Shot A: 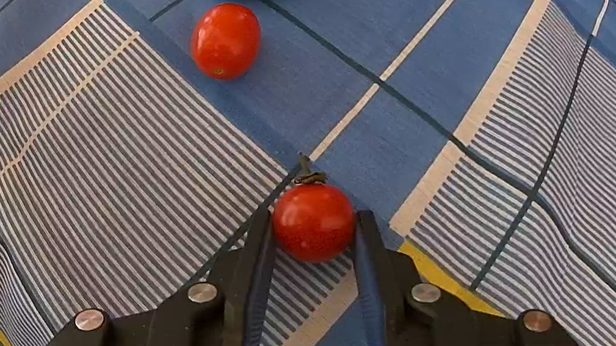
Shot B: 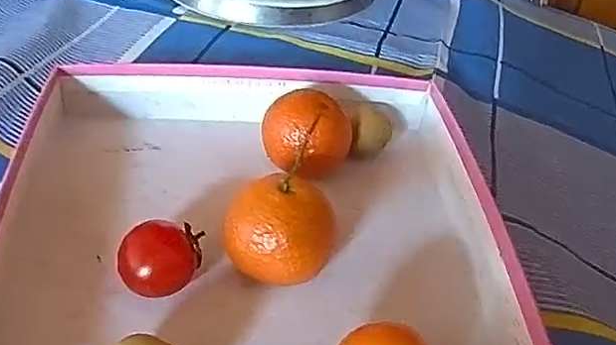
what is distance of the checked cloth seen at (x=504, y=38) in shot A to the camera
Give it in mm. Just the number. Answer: 158
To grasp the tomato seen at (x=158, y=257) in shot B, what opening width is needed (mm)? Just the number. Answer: 30
